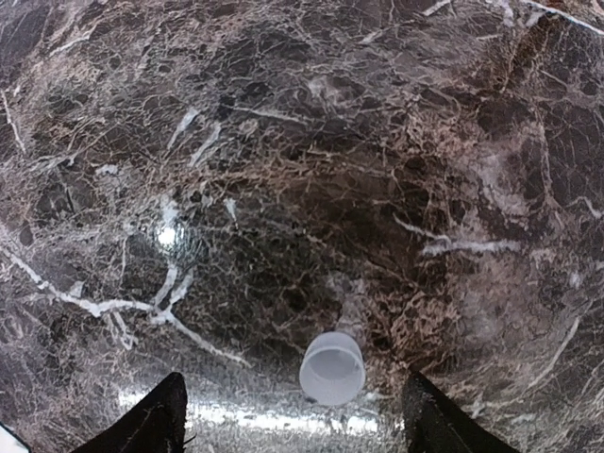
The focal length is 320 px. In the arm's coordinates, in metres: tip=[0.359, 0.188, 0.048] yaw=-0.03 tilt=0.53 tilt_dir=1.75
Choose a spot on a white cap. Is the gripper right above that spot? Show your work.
White cap: at (332, 370)
Going straight down, the gripper lands at: (299, 372)
Offset right in the picture ≈ 0.012 m
Offset up in the picture ≈ 0.001 m
Picture right, in the arm's axes = (cos(yaw), sin(yaw)) = (cos(-0.03), sin(-0.03)) = (1.000, -0.030)
Picture up, in the arm's axes = (-sin(yaw), cos(yaw)) = (0.030, 1.000)
Move = offset right × picture right + offset up × picture up = 0.012 × (1.000, -0.030) + 0.001 × (0.030, 1.000) = (0.012, 0.001) m
New position = tip + move = (0.359, 0.188) + (0.012, 0.001) = (0.371, 0.189) m
Distance to move = √(0.012² + 0.001²) = 0.012 m
Lined up (within 0.02 m)? 0.012 < 0.02, so yes
